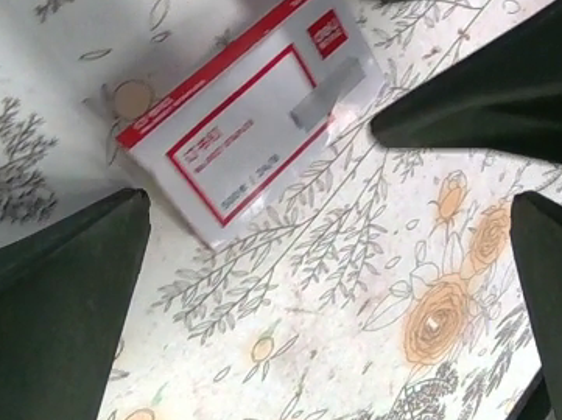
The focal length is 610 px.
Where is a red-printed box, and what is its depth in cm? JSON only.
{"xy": [237, 131], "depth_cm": 15.0}
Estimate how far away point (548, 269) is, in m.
0.123
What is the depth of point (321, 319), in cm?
20.6
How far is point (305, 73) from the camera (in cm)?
16.1
